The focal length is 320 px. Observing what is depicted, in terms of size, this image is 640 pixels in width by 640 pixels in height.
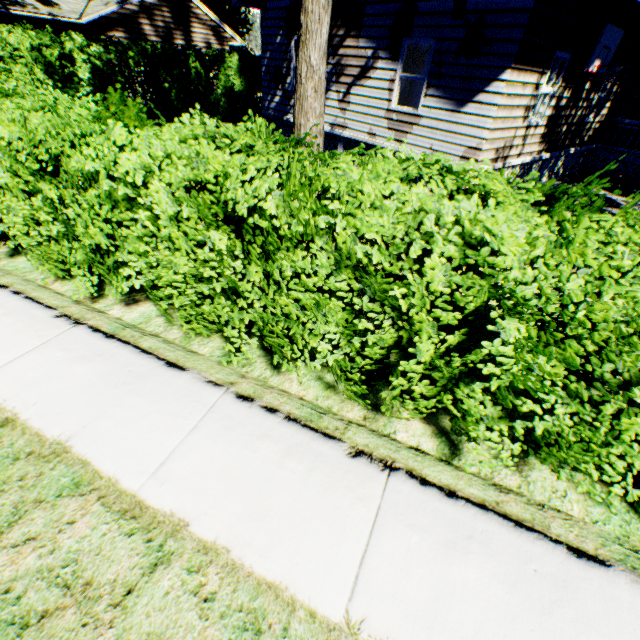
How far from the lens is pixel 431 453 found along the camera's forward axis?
10.1ft

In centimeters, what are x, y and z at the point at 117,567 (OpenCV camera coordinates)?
(-136, 166, 215)

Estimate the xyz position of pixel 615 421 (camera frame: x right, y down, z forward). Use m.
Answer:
(1.99, 0.68, 2.15)

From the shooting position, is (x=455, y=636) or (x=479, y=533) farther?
(x=479, y=533)

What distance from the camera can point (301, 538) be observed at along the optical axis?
2365 mm

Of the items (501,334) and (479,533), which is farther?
(479,533)

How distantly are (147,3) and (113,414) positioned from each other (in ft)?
79.2

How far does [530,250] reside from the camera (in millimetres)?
2039

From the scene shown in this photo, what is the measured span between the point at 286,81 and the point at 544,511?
14.8 meters

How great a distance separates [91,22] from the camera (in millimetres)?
15664

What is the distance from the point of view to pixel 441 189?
2.00m

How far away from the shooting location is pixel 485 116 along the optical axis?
771 cm

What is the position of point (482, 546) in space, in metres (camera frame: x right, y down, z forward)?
(1.23, 1.71, 2.42)

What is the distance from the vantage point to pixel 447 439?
10.6 ft

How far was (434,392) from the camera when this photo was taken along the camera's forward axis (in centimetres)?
300

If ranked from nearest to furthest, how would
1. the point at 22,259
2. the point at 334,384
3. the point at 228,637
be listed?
1. the point at 228,637
2. the point at 334,384
3. the point at 22,259

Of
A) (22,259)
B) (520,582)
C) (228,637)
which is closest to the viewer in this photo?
(228,637)

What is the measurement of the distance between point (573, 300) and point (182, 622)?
10.1ft

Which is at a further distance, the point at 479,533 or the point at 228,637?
the point at 479,533

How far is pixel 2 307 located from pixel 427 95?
1012 cm

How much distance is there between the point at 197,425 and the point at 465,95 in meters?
9.41

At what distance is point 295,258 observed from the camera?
8.34 ft

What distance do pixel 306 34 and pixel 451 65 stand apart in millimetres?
3784
